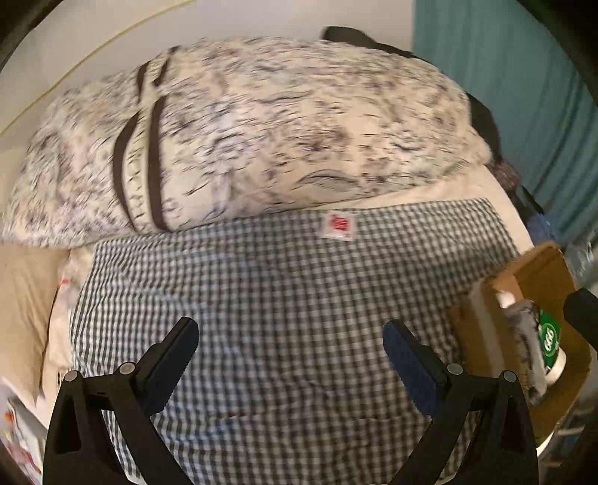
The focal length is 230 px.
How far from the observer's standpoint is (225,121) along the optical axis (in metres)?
0.39

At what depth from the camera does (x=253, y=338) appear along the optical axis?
339 mm

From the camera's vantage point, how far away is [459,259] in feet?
1.18

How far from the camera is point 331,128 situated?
1.296 feet

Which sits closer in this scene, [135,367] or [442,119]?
[135,367]

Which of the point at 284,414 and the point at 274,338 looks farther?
the point at 274,338

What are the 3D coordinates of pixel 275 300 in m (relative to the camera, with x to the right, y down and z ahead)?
(-0.025, 0.073, 0.371)

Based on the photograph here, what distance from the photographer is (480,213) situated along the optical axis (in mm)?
390

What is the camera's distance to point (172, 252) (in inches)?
16.83

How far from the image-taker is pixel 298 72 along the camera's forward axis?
0.42 meters

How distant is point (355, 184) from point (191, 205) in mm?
324

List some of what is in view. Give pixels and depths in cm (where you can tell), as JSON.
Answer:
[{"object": "large patterned pillow", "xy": [262, 131], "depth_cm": 38.8}, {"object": "green-labelled bottle", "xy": [549, 343]}, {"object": "box", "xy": [538, 276]}, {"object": "checked cloth", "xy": [292, 284], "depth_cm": 38.4}]

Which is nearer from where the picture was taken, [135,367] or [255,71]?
[135,367]

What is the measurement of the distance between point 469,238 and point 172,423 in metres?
0.66

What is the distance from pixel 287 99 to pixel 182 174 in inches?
10.33

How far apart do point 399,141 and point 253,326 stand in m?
0.47

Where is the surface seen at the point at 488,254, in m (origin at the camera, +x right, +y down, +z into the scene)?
(0.415, -0.004, 0.351)

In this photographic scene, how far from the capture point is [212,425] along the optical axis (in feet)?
0.88
